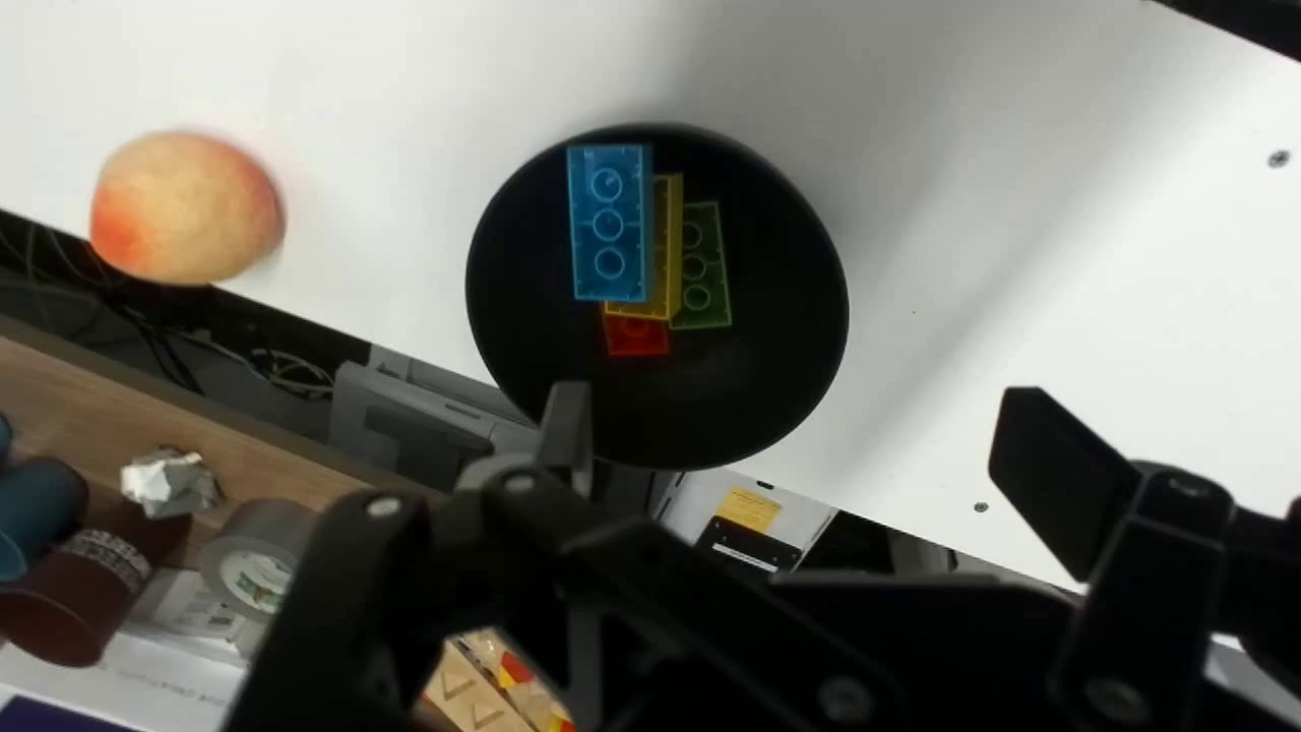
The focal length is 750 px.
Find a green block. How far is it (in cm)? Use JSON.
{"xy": [706, 303], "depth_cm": 37.4}
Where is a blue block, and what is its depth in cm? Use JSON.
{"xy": [612, 189], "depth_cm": 27.8}
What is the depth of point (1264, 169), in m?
0.32
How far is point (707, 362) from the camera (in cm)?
40.1
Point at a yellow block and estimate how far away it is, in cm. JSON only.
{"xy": [671, 240], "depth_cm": 32.7}
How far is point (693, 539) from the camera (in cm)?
112.8
